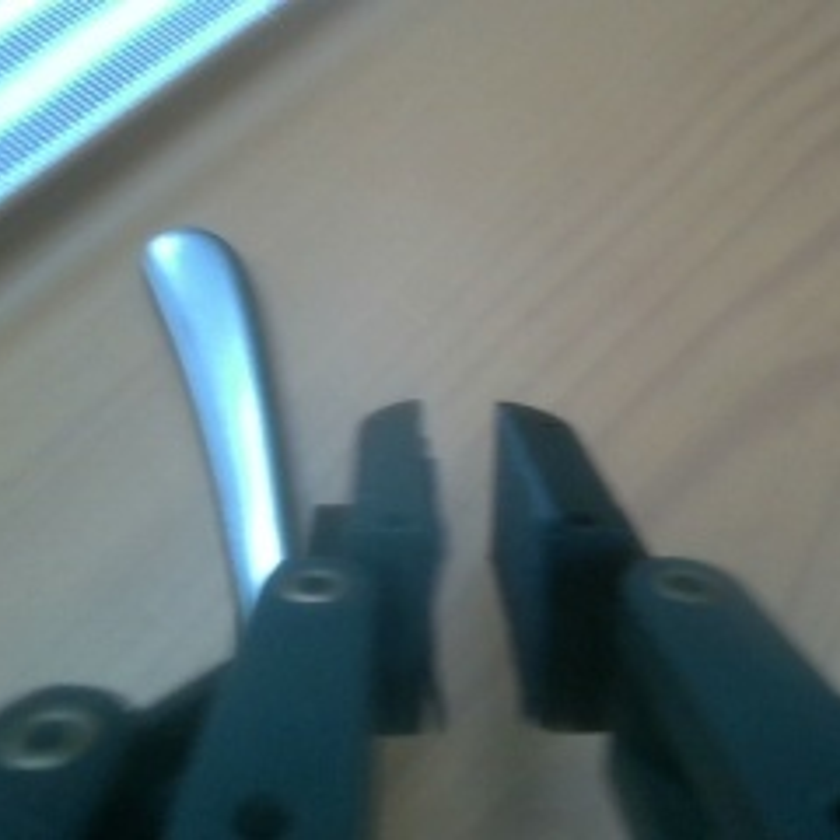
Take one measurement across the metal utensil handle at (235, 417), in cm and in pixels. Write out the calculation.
Actual size ~ 1.4 cm
Opposite edges: (197, 428), (271, 408)
Apparent size = sqrt((271 - 197)**2 + (428 - 408)**2) = 77 px
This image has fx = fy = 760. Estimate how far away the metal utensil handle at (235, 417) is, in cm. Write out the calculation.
Distance from the camera = focal length * actual size / apparent size = 760 * 1.4 / 77 = 13.8 cm
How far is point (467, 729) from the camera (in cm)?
11.9
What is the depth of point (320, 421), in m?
0.137
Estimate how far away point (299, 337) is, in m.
0.144
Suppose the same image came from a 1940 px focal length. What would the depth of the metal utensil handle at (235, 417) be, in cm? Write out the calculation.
Distance from the camera = focal length * actual size / apparent size = 1940 * 1.4 / 77 = 35.3 cm
